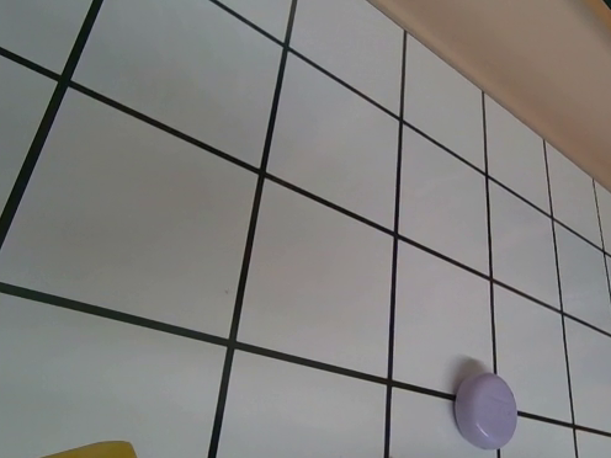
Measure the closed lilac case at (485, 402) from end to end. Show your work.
Actual size ≈ 4.7 cm
Opposite edges: (485, 373), (485, 448)
Size in the image = 448 - 373 = 75 px
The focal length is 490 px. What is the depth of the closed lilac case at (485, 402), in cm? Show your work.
Depth = focal length × actual size / size in the image = 490 × 4.7 / 75 = 30.7 cm
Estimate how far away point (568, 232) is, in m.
0.49
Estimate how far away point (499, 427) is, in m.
0.31
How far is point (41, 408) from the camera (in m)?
0.18
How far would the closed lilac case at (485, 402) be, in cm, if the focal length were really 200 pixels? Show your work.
Depth = focal length × actual size / size in the image = 200 × 4.7 / 75 = 12.5 cm
